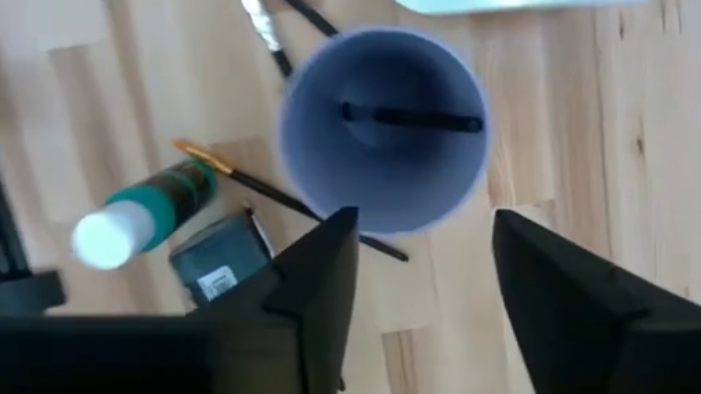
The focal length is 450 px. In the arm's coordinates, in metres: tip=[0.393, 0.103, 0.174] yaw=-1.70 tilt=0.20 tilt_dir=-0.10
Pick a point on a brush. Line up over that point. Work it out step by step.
Brush: pixel (412, 118)
Where the gripper would land: (404, 138)
Error right in the image ≈ 0.005 m
Error up in the image ≈ 0.014 m
Image right, in the arm's axes = (cos(yaw), sin(yaw)) = (cos(-1.70), sin(-1.70)) = (-0.129, -0.992)
Image up, in the arm's axes = (-sin(yaw), cos(yaw)) = (0.992, -0.129)
Move = error right × image right + error up × image up = 0.005 × (-0.129, -0.992) + 0.014 × (0.992, -0.129) = (0.013, -0.007) m
Goal = tip + move = (0.393, 0.103) + (0.013, -0.007) = (0.406, 0.096) m
Distance to move = √(0.013² + (-0.007)²) = 0.015 m
Already lined up (within 0.02 m)? 0.015 < 0.02, so yes
